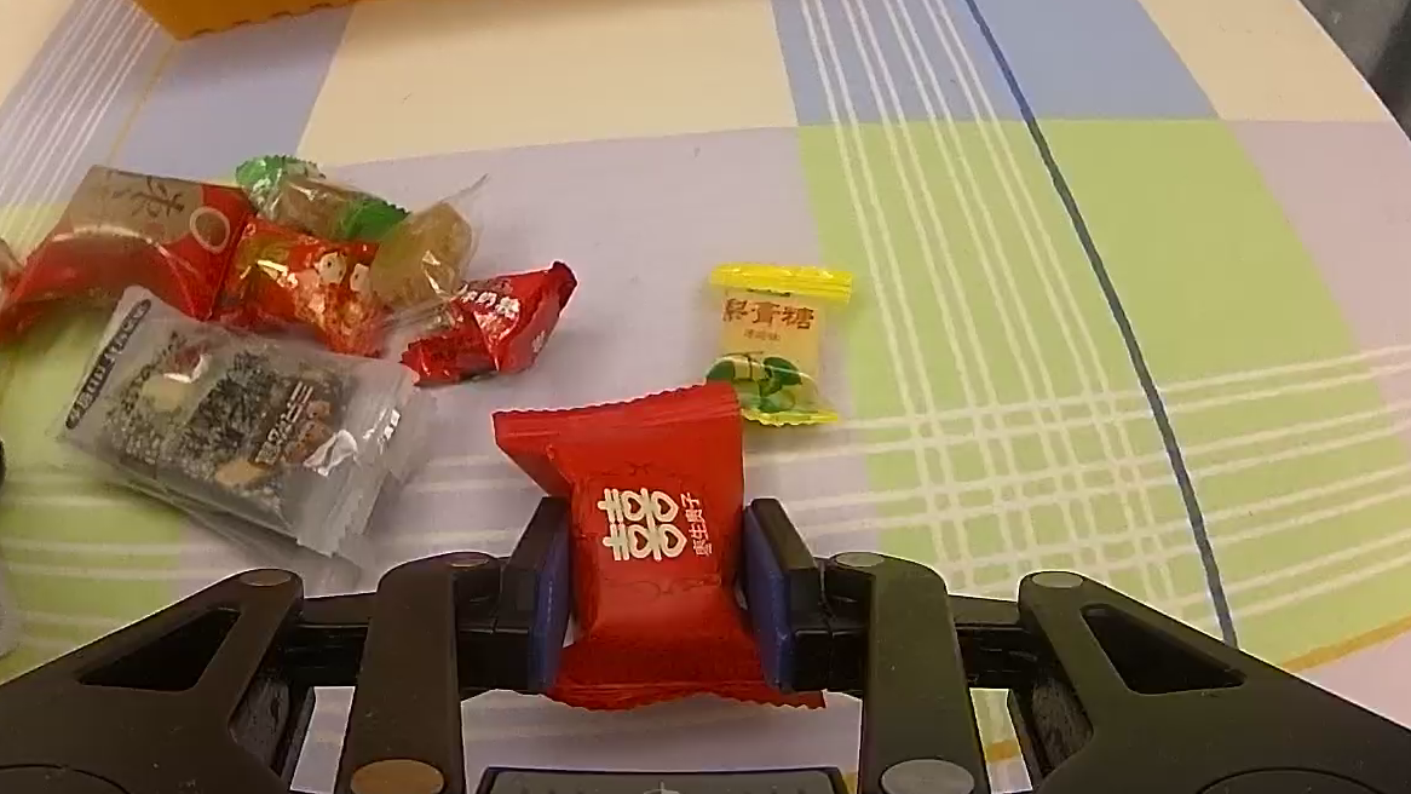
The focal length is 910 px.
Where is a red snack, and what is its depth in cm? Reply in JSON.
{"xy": [497, 327], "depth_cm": 18.3}
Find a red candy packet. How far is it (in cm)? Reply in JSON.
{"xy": [652, 470], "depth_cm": 13.8}
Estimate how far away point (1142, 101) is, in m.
0.260
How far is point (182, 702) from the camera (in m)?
0.062
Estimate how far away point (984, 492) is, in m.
0.177
